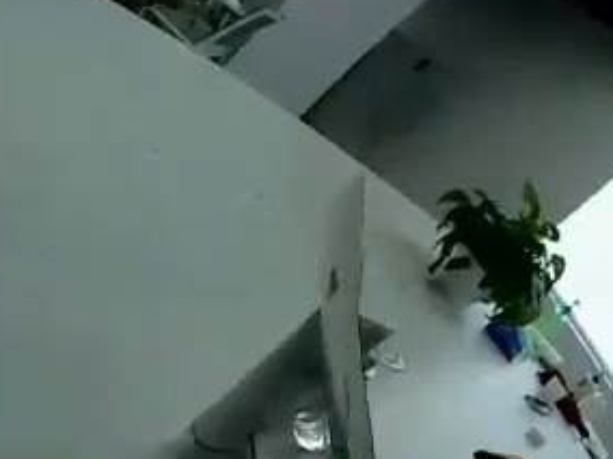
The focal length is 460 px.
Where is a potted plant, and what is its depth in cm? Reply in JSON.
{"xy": [486, 242], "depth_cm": 109.5}
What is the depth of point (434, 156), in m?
3.303
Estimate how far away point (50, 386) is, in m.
0.259
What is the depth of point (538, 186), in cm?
275.7
